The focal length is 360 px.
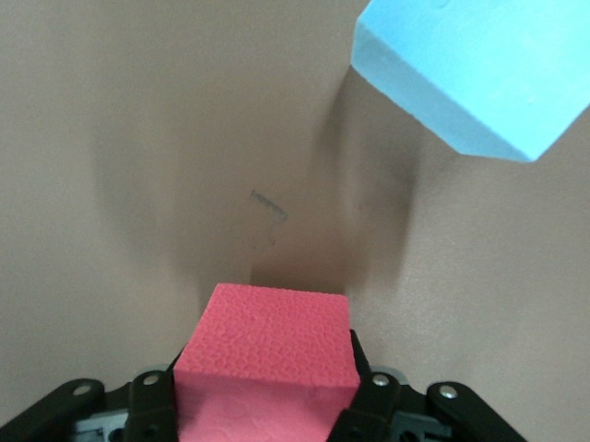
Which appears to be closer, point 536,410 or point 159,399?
point 159,399

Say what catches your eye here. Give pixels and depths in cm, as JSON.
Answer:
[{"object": "light blue block", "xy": [471, 74], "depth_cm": 8.8}]

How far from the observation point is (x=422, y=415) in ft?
0.341

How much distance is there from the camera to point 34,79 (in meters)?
0.163

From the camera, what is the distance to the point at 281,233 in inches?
6.55

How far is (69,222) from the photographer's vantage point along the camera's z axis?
178 mm

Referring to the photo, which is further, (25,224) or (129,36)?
(25,224)

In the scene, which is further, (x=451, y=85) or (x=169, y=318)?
(x=169, y=318)

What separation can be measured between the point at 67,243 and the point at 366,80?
0.165m

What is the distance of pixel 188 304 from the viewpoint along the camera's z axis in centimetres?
18.0

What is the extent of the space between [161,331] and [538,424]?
0.194 meters

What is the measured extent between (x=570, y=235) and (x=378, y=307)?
88 mm

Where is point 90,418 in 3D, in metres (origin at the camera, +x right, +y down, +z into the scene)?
(-0.059, 0.056, 0.102)

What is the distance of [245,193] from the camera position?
0.164 meters

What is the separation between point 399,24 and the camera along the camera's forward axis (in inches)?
3.43

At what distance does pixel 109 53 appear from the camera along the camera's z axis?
156 millimetres

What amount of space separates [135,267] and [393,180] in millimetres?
132

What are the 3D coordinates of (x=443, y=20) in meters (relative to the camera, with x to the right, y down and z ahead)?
(0.035, -0.050, 0.086)
